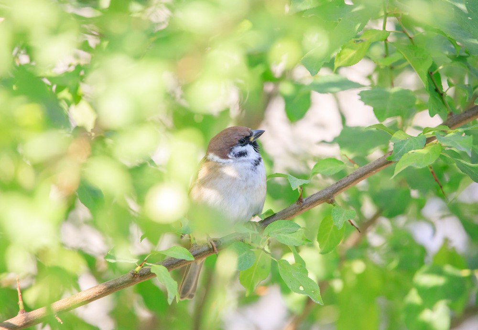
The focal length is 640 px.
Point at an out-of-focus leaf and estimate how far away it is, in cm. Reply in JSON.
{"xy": [360, 140], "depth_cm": 50.4}
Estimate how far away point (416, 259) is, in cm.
57.0
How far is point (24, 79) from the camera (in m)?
0.434
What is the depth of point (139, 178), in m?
0.452
